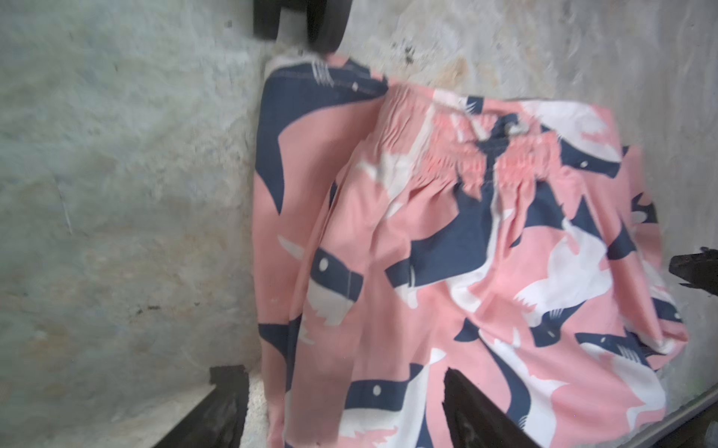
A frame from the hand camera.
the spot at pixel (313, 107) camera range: 0.138m
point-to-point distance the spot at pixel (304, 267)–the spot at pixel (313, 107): 0.082m
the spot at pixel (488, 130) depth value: 0.158m
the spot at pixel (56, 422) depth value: 0.107m
